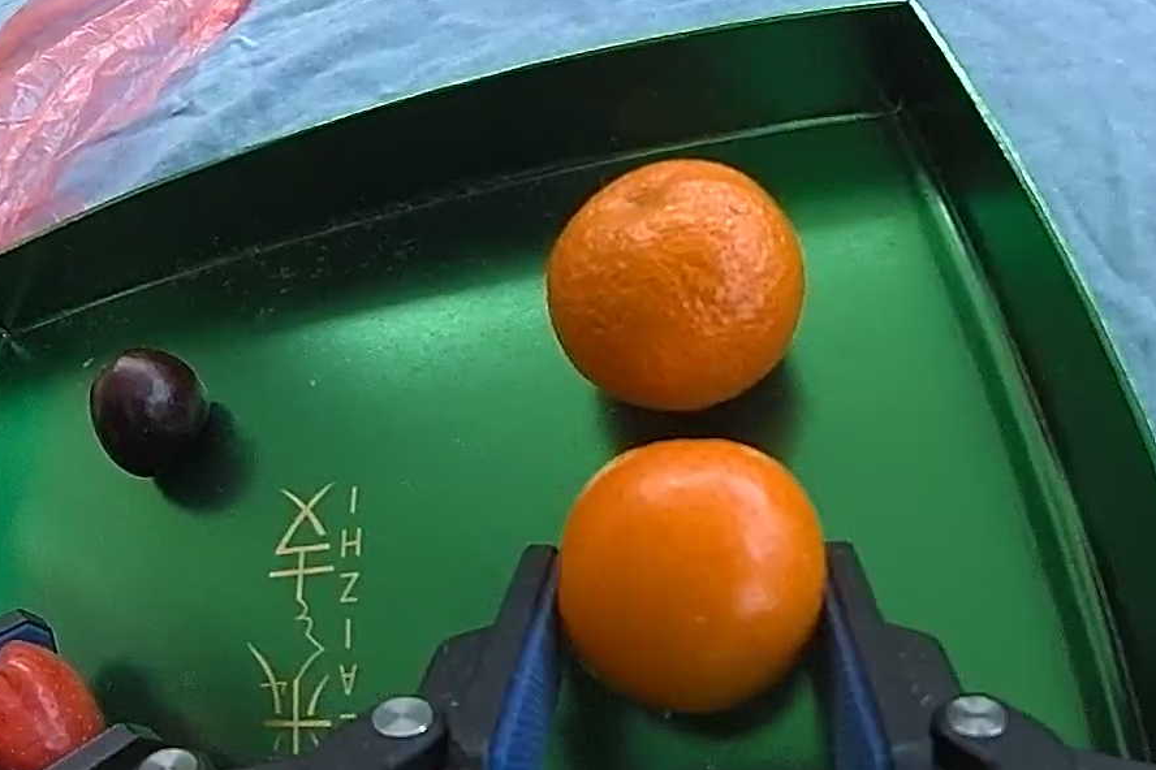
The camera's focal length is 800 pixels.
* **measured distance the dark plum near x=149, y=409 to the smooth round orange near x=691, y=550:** 12.7 centimetres
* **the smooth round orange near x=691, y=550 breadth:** 3.5 centimetres
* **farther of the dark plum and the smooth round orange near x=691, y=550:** The dark plum
